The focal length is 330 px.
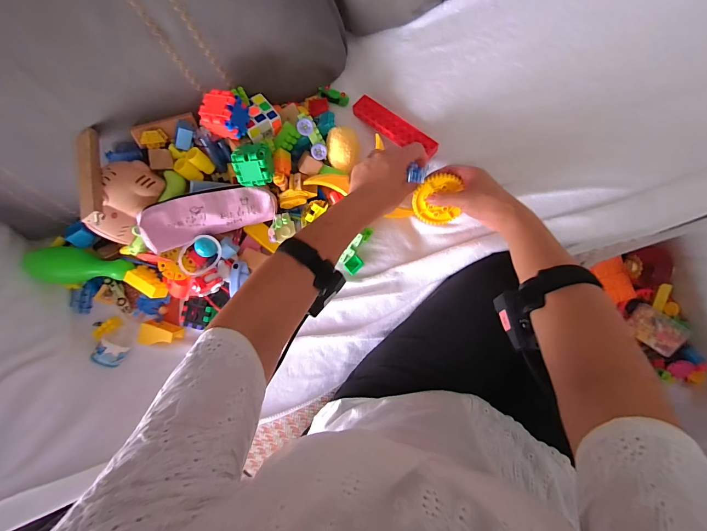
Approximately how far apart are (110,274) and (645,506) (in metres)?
0.700

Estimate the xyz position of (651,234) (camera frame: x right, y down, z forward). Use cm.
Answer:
(45.5, -4.7, 50.7)

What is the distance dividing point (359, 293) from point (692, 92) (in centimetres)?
54.3

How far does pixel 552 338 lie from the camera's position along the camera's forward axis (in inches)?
12.60

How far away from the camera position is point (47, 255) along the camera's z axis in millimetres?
580

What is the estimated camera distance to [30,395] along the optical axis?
519 millimetres

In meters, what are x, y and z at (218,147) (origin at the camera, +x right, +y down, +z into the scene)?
(-0.203, -0.178, 0.500)

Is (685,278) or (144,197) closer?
(144,197)

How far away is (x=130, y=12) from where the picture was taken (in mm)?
403

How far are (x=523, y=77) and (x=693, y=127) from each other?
0.236m

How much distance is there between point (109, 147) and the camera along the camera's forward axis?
49.8 cm

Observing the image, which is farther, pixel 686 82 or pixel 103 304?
pixel 103 304

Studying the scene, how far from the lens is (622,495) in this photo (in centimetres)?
21.4

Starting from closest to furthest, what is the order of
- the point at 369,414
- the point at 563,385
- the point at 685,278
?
the point at 563,385 → the point at 369,414 → the point at 685,278

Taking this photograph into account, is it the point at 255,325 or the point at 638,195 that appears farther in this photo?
the point at 638,195

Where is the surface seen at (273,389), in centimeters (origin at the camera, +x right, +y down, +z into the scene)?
(-13.9, 21.4, 57.4)

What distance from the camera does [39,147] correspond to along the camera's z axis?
48.6cm

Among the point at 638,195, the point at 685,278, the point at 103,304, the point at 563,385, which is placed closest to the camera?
the point at 563,385

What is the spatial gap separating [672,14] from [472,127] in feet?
0.986

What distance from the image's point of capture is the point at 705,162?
0.454 metres

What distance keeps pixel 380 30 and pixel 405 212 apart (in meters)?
0.303

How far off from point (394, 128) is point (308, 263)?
0.305 m

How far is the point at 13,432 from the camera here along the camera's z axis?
500mm
